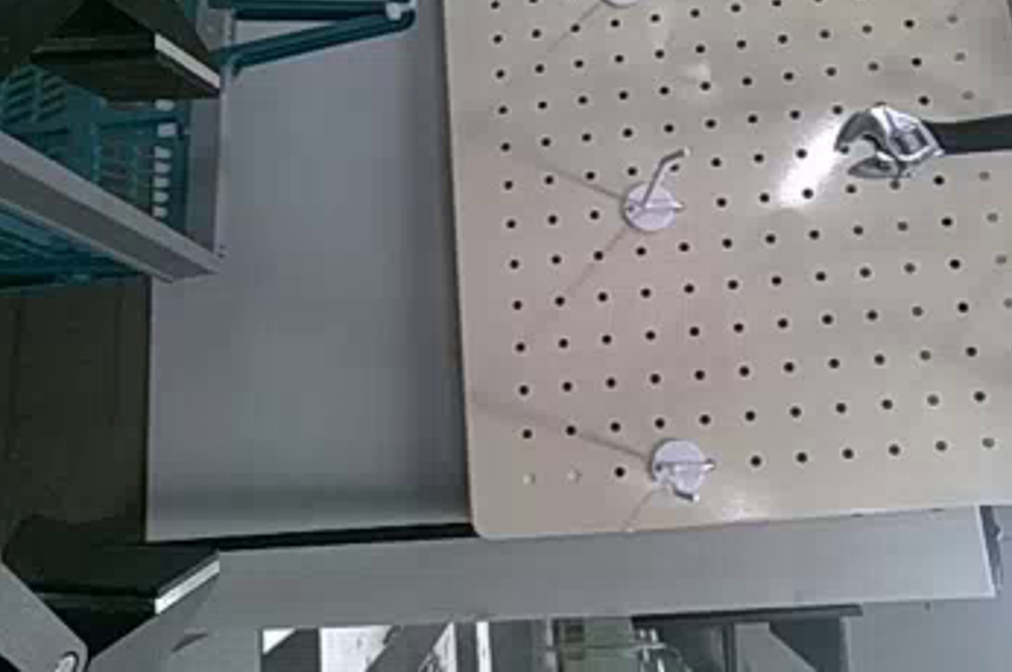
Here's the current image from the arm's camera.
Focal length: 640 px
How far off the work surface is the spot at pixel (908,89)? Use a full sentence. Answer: Relative to the work surface, the height of the spot at pixel (908,89) is 25 millimeters.
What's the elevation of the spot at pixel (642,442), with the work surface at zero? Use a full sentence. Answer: Measured up from the work surface, the spot at pixel (642,442) is at 33 millimeters.
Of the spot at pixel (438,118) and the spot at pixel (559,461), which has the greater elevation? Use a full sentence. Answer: Of the spot at pixel (438,118) and the spot at pixel (559,461), the spot at pixel (559,461) is higher.
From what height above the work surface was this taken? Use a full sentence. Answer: The camera is 456 millimeters above the work surface.
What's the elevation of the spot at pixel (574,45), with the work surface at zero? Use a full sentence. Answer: Measured up from the work surface, the spot at pixel (574,45) is at 31 millimeters.
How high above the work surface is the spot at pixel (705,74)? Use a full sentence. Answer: Relative to the work surface, the height of the spot at pixel (705,74) is 29 millimeters.
